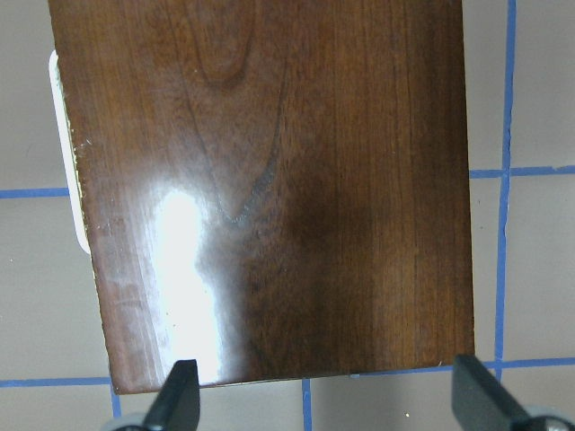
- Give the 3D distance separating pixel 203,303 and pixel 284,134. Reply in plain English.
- The distance is about 127 mm.
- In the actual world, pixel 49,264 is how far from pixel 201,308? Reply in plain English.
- Straight line: 313 mm.
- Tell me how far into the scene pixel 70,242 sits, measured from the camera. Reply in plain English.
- Looks like 497 mm.
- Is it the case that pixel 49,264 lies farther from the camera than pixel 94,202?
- Yes
